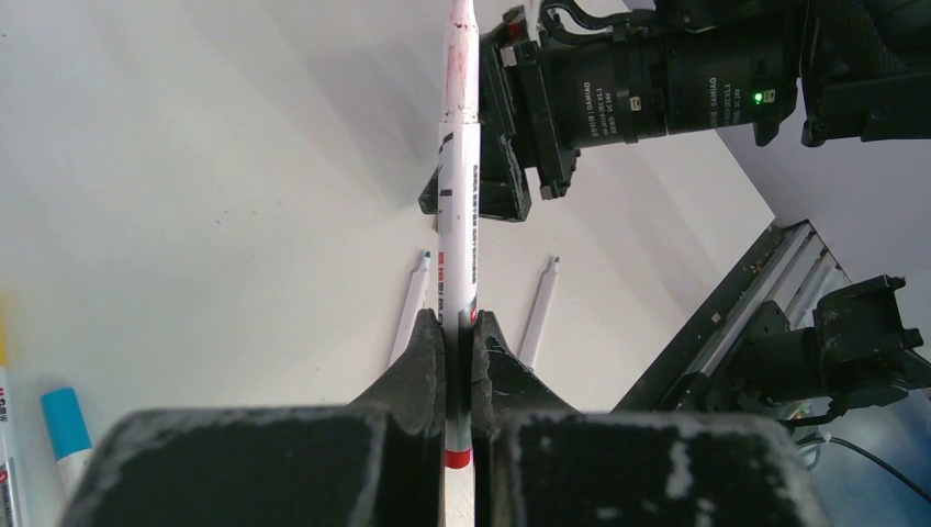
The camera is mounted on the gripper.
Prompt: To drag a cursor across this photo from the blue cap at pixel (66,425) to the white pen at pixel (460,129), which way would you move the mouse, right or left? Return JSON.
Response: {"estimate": "right"}

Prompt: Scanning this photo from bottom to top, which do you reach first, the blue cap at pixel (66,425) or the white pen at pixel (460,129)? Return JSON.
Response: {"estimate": "the blue cap"}

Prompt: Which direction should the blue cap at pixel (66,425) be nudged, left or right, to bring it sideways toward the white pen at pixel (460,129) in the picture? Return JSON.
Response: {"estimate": "right"}

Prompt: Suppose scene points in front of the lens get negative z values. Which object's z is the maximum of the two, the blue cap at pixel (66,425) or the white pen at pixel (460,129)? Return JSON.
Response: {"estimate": "the white pen"}

